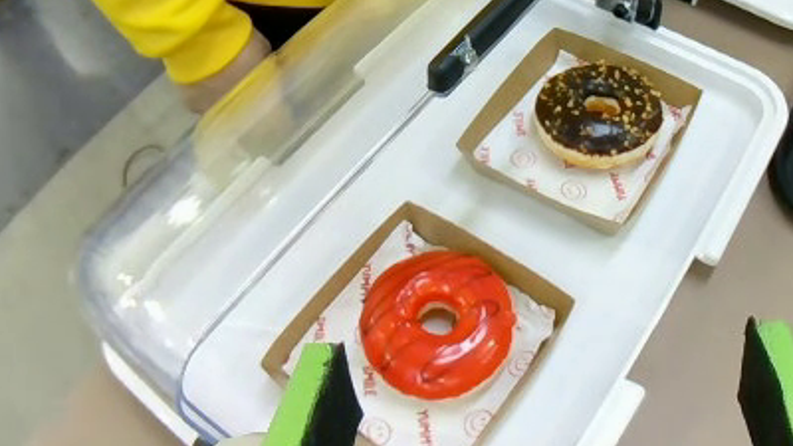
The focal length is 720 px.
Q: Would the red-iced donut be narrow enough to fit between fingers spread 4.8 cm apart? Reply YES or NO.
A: NO
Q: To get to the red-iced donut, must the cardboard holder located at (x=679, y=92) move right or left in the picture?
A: left
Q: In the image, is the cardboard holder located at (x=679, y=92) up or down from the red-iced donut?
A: up
